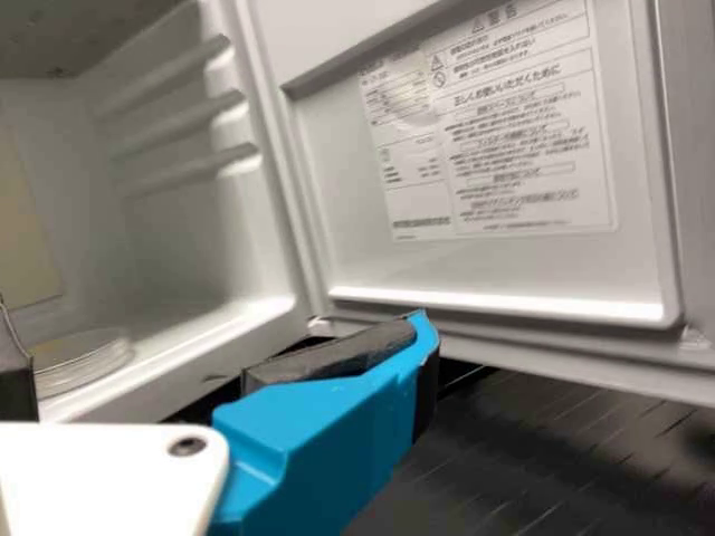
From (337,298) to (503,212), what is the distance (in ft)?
0.585

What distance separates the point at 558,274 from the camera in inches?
10.07

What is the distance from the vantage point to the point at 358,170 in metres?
0.348

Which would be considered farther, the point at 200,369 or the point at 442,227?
the point at 200,369

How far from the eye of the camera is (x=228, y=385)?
0.396 metres

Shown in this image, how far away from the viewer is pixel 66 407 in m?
0.319

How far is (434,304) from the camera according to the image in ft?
1.056

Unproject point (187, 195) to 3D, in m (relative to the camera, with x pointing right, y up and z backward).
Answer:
(-0.164, 0.067, -0.497)

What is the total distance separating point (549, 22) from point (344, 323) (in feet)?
0.881

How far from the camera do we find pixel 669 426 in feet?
0.929

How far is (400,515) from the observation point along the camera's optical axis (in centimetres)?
26.5

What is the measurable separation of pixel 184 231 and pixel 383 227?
260 mm

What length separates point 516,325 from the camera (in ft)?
0.927

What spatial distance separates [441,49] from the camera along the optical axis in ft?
0.874

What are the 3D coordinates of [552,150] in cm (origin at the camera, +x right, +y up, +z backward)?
(9.3, 5.3, -23.7)

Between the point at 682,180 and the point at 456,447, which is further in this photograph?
the point at 456,447

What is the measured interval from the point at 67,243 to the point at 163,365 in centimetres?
28.1

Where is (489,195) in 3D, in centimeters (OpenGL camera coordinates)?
(7.4, 3.7, -27.2)

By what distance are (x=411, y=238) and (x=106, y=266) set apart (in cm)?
40.6

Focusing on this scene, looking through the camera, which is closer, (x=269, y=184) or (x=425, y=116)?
(x=425, y=116)

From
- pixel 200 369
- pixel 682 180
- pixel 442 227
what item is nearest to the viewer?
pixel 682 180

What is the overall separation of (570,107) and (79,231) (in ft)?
1.712

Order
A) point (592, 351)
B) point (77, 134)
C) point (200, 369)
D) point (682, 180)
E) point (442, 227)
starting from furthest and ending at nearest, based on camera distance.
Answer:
point (77, 134)
point (200, 369)
point (442, 227)
point (592, 351)
point (682, 180)
